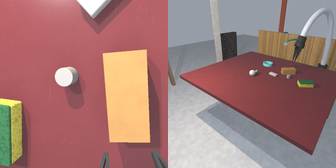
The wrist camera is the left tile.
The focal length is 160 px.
Question: Along the gripper's forward direction, how far do the fingertips have left to the cylinder in meters? A rough figure will do. Return JSON.
Answer: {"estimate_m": 0.11}

Question: As the gripper's camera sees it, which way, up or down, to aim at the cylinder? Return JSON.
Answer: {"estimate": "up"}

Question: Identify whether the cylinder is left or right of the gripper in the image. Return JSON.
Answer: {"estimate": "left"}

